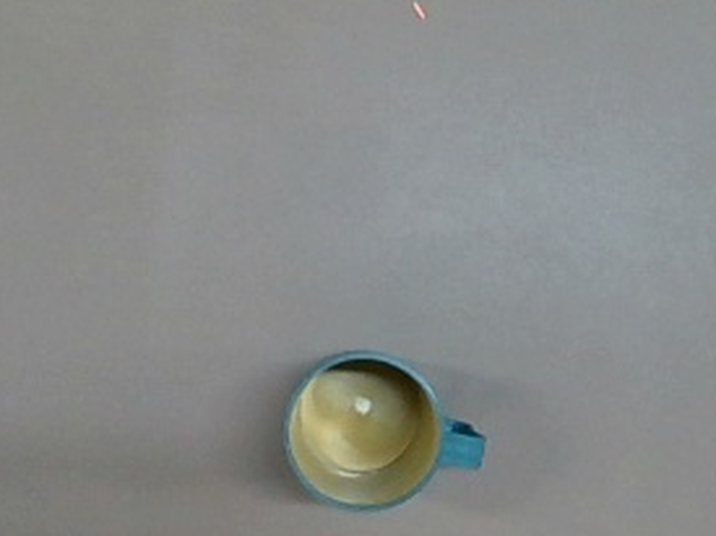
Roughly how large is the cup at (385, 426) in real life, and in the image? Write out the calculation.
Physical size ≈ 9.1 cm
Endpoints: (317, 495), (427, 385)
Apparent size = √((427 - 317)² + (495 - 385)²) = 156 px
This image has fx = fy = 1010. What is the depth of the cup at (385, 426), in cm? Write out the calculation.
Distance from the camera = focal length · physical size / apparent size = 1010 · 9.1 / 156 = 58.9 cm
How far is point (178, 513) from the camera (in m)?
0.612
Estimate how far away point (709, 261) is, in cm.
60.2
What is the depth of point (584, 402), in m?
0.609
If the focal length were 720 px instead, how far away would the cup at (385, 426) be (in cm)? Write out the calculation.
Distance from the camera = focal length · physical size / apparent size = 720 · 9.1 / 156 = 42.0 cm
